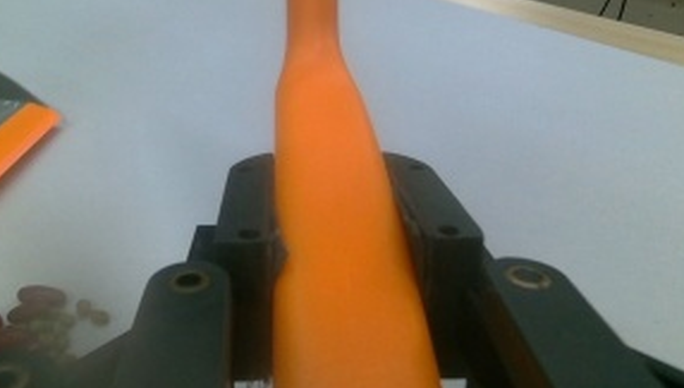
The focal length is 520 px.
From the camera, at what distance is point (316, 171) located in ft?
0.316

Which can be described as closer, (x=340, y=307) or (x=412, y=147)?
(x=340, y=307)

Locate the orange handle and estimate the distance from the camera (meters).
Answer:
(336, 240), 0.085 meters

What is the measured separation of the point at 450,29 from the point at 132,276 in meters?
0.257

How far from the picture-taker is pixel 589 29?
0.394 metres

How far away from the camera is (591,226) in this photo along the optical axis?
20.7 cm

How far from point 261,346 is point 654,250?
0.171 m

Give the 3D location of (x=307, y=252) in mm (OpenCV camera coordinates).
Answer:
(-6, 9, 83)

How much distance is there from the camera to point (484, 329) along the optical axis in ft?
0.243

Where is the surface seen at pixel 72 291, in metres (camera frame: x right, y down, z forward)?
(-0.090, 0.033, 0.167)

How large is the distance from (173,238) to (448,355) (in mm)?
132

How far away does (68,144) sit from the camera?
0.746 ft

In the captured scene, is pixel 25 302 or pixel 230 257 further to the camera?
pixel 25 302

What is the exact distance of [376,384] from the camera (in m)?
0.068

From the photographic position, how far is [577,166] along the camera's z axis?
9.25 inches

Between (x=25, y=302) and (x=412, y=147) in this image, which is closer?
(x=25, y=302)

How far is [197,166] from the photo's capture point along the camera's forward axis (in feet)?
0.724

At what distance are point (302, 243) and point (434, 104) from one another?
7.88 inches
